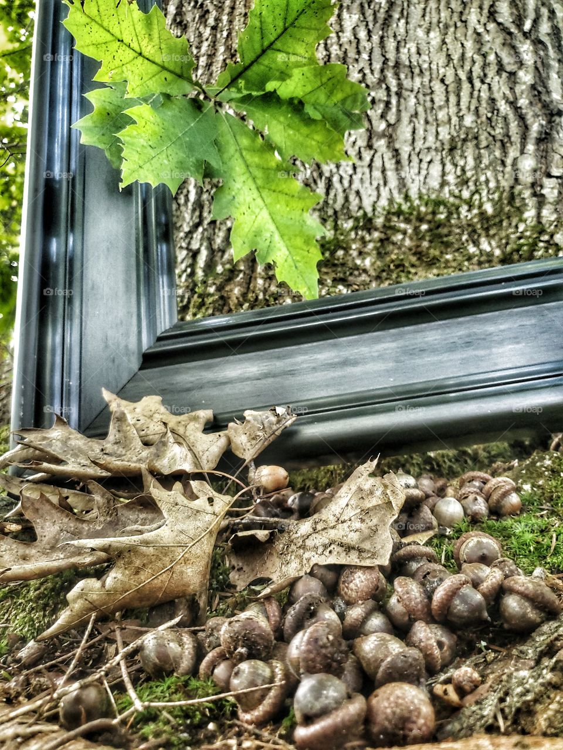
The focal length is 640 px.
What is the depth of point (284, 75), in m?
0.368
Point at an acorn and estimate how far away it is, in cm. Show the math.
Pixel: (259, 698)
Opposite edges: (256, 725), (261, 661)
Apparent size = sqrt((261 - 256)^2 + (725 - 661)^2) = 64 px
True size: about 2.2 cm
Distance from the camera = focal length * true size / apparent size = 640 * 2.2 / 64 = 22.0 cm
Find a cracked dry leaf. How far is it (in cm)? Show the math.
Pixel: (153, 559)
Opposite edges: (37, 638), (233, 498)
Apparent size = sqrt((233 - 37)^2 + (638 - 498)^2) = 241 px
True size: about 10.1 cm
Distance from the camera = focal length * true size / apparent size = 640 * 10.1 / 241 = 26.8 cm
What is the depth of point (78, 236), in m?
0.442
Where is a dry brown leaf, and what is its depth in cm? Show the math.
Pixel: (121, 450)
Opposite edges: (24, 445), (227, 446)
Apparent size = sqrt((227 - 24)^2 + (446 - 445)^2) = 203 px
True size: about 10.8 cm
Distance from the camera = focal length * true size / apparent size = 640 * 10.8 / 203 = 34.0 cm
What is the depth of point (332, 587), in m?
0.272
